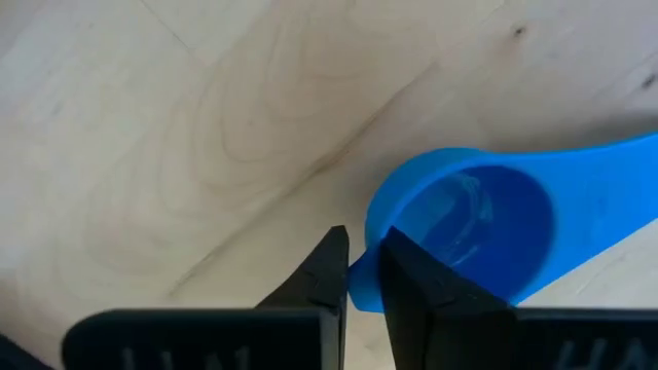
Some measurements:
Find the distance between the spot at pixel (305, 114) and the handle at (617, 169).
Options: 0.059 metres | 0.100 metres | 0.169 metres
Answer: 0.100 metres
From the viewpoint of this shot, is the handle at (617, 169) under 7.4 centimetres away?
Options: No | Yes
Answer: No
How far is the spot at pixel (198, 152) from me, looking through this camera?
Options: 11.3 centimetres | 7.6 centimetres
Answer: 11.3 centimetres
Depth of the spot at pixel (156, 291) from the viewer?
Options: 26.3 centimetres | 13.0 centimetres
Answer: 13.0 centimetres
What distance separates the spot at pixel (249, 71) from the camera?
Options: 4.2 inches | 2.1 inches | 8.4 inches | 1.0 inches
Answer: 4.2 inches
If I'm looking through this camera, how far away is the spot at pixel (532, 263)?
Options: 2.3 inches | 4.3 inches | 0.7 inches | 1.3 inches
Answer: 4.3 inches
